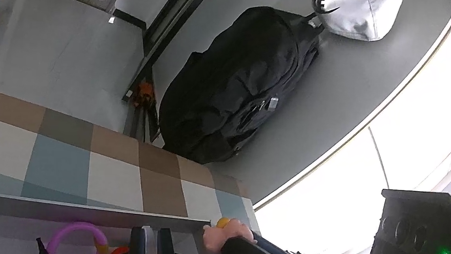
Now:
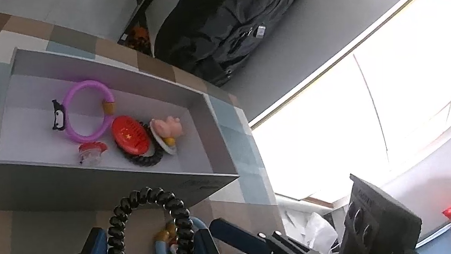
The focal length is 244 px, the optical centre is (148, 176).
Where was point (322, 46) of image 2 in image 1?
[337, 120]
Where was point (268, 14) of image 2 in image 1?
[282, 84]
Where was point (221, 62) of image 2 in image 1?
[229, 137]
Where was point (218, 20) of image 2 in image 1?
[228, 92]
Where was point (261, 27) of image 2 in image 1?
[273, 99]
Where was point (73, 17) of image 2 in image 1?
[79, 69]
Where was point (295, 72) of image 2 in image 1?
[307, 150]
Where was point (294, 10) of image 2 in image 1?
[308, 77]
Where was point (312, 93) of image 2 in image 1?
[323, 171]
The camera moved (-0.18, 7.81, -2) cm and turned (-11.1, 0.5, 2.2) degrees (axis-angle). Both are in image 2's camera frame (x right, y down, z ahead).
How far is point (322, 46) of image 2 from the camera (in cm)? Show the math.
Match in image 1: (337, 120)
Lens distortion: too large to triangulate
Estimated depth ~ 34.3 cm
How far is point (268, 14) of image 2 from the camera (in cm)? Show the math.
Match in image 1: (282, 84)
Lens distortion: too large to triangulate
Estimated depth ~ 38.3 cm
